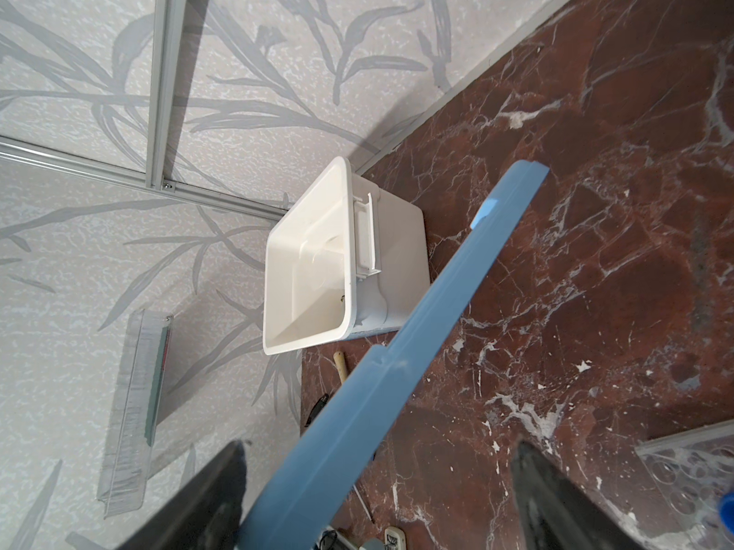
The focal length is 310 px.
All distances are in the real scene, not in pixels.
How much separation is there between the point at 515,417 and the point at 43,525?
867 mm

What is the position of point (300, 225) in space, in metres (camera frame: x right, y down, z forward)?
(-0.127, -0.089, 0.601)

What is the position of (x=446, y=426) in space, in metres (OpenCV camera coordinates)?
(0.114, 0.204, 0.439)

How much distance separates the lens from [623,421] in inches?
10.91

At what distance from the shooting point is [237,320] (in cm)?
85.8

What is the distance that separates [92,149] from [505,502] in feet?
3.145

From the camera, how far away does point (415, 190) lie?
1.813 ft

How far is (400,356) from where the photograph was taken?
0.331 feet

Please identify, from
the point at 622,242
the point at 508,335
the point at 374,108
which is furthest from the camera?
the point at 374,108

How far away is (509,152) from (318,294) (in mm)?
448

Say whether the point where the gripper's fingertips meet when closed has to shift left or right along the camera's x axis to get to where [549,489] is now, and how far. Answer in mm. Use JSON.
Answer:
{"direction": "right", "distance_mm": 41}

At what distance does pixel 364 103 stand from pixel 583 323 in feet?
1.598

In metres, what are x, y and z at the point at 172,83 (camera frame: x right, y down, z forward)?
(-0.294, -0.272, 0.480)

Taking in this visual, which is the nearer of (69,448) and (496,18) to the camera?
(496,18)

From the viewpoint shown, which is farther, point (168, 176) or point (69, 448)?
point (168, 176)

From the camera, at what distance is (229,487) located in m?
0.082

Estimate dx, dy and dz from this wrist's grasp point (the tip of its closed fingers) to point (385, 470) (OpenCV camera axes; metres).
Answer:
(0.031, 0.267, 0.442)

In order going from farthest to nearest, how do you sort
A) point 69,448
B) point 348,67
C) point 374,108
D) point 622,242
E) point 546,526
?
point 69,448 > point 374,108 > point 348,67 > point 622,242 > point 546,526

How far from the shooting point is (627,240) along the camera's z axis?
291 millimetres

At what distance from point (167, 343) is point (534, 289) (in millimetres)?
720

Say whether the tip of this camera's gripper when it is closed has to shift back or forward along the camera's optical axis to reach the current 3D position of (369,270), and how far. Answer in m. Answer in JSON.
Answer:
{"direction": "forward", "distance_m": 0.301}

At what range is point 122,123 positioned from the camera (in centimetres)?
61.5

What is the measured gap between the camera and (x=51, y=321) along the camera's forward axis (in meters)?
0.653

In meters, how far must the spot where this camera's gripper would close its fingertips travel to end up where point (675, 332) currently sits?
0.307

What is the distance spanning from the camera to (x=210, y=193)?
0.850 m

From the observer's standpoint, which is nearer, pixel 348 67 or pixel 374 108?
pixel 348 67

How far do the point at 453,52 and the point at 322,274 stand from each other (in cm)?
44.5
